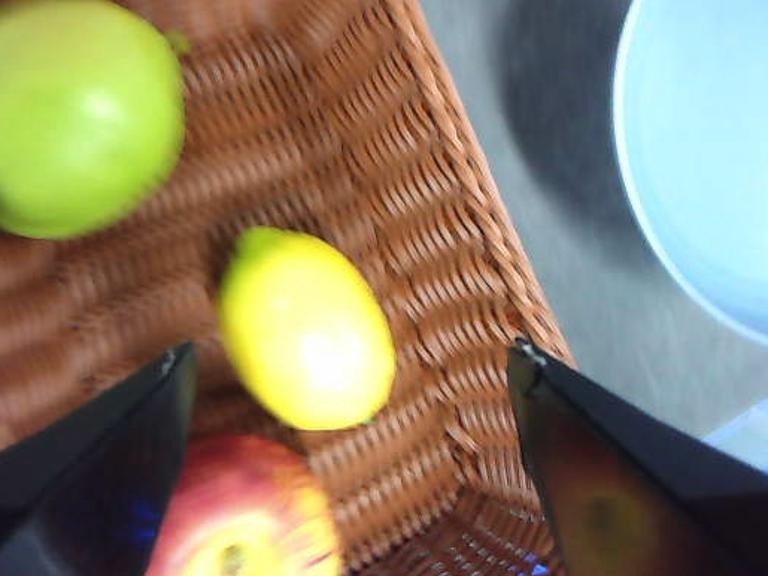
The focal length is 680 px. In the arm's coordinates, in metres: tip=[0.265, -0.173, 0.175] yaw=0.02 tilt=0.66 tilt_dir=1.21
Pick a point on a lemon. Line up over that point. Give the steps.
Lemon: at (306, 329)
Where the gripper would land: (270, 380)
Error right in the picture ~ 0.011 m
Error up in the picture ~ 0.017 m
Picture right, in the arm's axes = (cos(yaw), sin(yaw)) = (cos(0.02), sin(0.02)) = (1.000, 0.020)
Picture up, in the arm's axes = (-sin(yaw), cos(yaw)) = (-0.020, 1.000)
Move = error right * picture right + error up * picture up = 0.011 * (1.000, 0.020) + 0.017 * (-0.020, 1.000) = (0.011, 0.017) m
Goal = tip + move = (0.265, -0.173) + (0.011, 0.017) = (0.276, -0.156) m
Length of the move = sqrt(0.011**2 + 0.017**2) = 0.02025 m
Already lined up (within 0.02 m)? 0.02025 >= 0.02, so no
